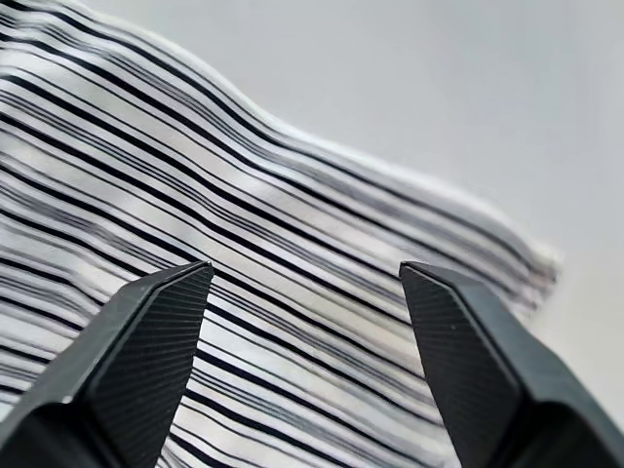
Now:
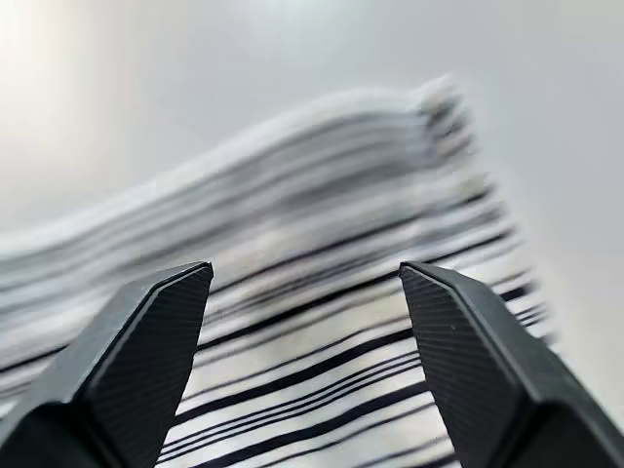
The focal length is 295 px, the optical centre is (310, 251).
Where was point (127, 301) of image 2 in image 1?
on the gripper
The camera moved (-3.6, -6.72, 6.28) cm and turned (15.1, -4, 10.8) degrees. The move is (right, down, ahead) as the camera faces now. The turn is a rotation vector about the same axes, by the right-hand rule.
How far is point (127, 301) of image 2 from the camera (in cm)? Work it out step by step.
Match in image 1: it moves with the camera, so can't triangulate
Estimated depth: about 6.7 cm
